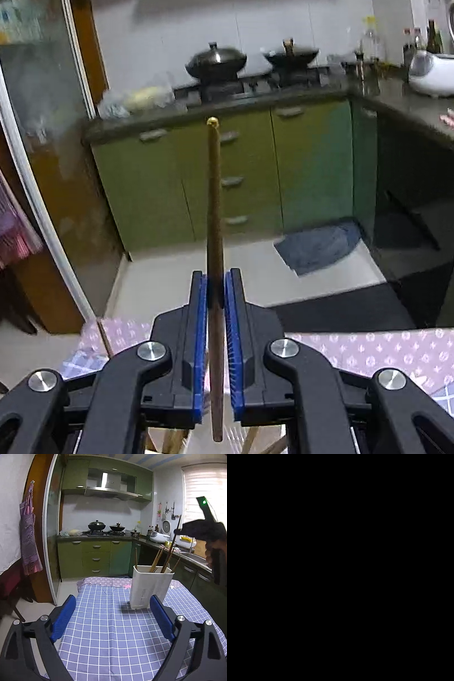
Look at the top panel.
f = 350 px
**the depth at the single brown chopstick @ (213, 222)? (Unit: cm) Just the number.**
11

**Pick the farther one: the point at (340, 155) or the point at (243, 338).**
point at (340, 155)

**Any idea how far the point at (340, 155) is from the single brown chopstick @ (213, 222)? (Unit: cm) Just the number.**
170

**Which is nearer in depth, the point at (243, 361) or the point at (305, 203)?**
point at (243, 361)

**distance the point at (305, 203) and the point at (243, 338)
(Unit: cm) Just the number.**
178

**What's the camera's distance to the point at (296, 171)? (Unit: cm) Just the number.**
170

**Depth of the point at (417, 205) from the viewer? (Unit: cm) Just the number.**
111

